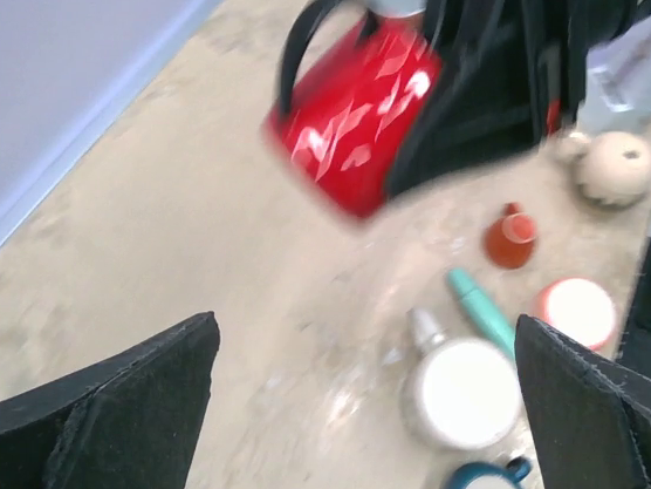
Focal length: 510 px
1. In a nearest-first ordering of the teal tube and the red mug by distance from the camera, would placing the red mug second be wrong or correct?
Wrong
2. If the teal tube and the red mug were slid sideways until both sat on one line of sight from the camera, which would be hidden behind the other, the red mug or the teal tube?
The teal tube
3. If this photo were flipped top to bottom, which half would the teal tube appear in, right or left?
Right
4. Drawing a vertical line through the red mug, how many of the teal tube and the red mug lie strictly to its left in the picture: one or none?
None
